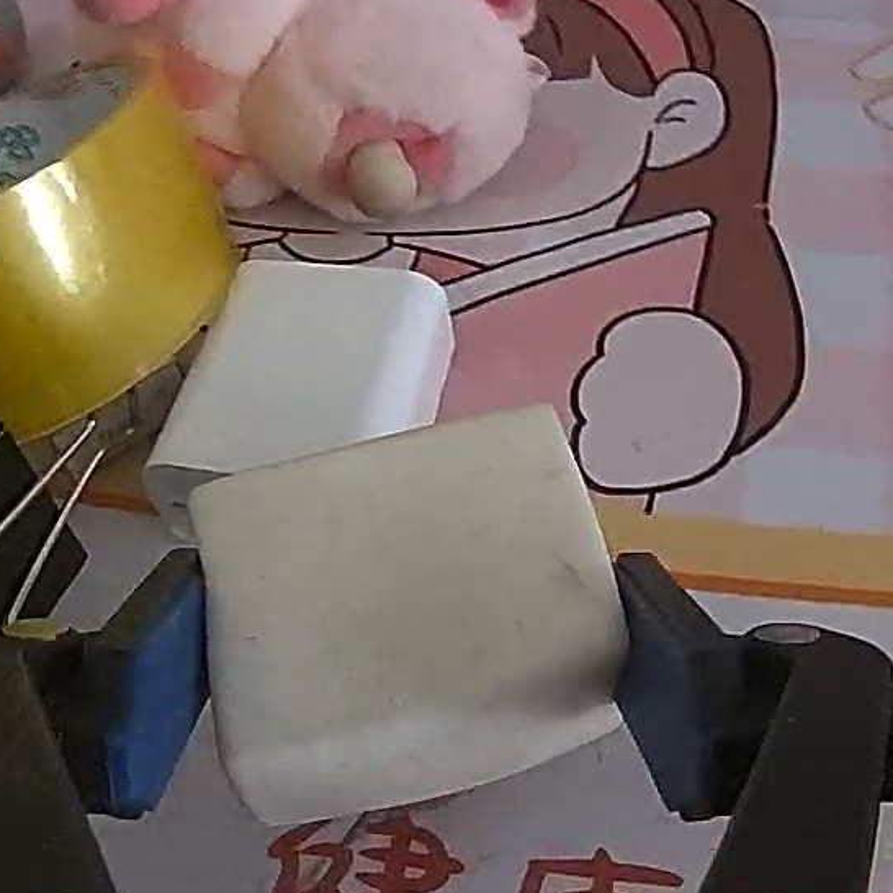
Which way, left or right in the camera view, would the white foam block located at (416, 601) need to slide to close the horizontal gap with the gold tape roll? Answer: left
Does the gold tape roll fail to be farther from the lens than the white foam block located at (416, 601)? Answer: no
After rotating the image 360 degrees, does the white foam block located at (416, 601) appear to the left of the gold tape roll? Answer: no
Using the usual image convention with the origin at the top-left corner, which has a smaller row index: the gold tape roll or the white foam block located at (416, 601)? Answer: the gold tape roll
A robot ignoring depth compares the image sizes of the white foam block located at (416, 601) and the gold tape roll. Would it underestimate or overestimate the true size of the white foam block located at (416, 601) relative to the gold tape roll? Answer: overestimate
If the items were listed from top to bottom as they appear in the image, would the white foam block located at (416, 601) come after the gold tape roll? Answer: yes
